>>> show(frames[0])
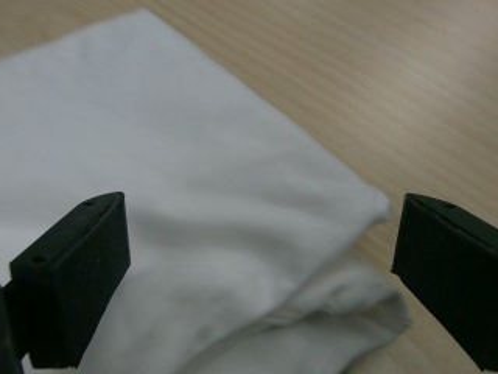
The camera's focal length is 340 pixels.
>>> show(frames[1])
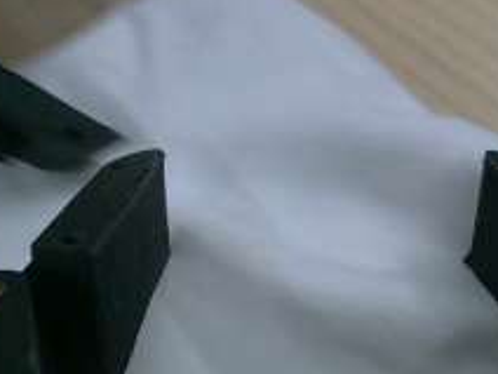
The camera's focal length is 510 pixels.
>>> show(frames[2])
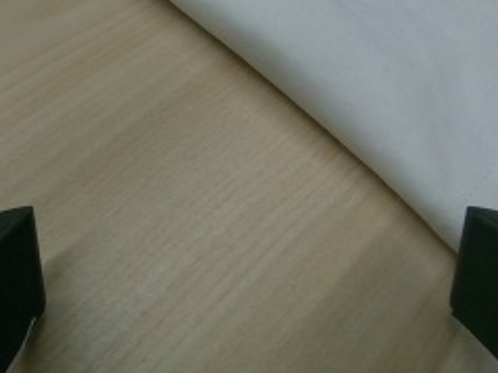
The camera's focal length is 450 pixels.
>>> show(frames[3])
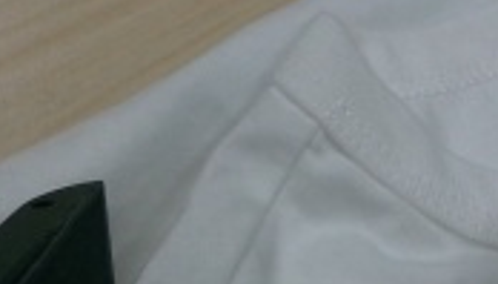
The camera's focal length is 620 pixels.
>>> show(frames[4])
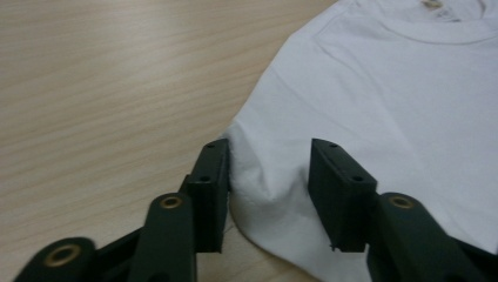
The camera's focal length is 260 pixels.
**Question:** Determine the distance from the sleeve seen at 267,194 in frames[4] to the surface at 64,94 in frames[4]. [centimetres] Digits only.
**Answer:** 12.0

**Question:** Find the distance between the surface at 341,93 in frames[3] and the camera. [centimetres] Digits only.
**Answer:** 11.8

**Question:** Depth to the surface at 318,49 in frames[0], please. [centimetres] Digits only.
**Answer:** 19.5

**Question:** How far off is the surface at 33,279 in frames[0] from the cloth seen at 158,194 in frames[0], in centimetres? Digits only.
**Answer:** 7.5

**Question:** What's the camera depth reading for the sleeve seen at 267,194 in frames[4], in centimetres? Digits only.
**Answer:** 9.1

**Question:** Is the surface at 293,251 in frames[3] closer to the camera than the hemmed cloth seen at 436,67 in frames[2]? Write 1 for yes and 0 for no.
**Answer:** 1

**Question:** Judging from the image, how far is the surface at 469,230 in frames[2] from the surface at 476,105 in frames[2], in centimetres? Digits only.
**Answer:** 5.7

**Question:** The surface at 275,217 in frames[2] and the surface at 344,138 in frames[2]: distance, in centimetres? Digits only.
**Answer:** 3.0

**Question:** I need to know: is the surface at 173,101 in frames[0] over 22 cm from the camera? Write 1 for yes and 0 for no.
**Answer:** 0

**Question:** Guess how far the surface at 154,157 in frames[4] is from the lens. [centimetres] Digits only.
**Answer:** 11.8

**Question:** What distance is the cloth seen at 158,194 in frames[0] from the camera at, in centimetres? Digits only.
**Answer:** 13.2

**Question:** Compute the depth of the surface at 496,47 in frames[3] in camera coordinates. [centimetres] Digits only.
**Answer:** 13.9

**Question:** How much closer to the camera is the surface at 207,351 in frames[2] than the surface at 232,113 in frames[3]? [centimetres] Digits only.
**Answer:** 2.4

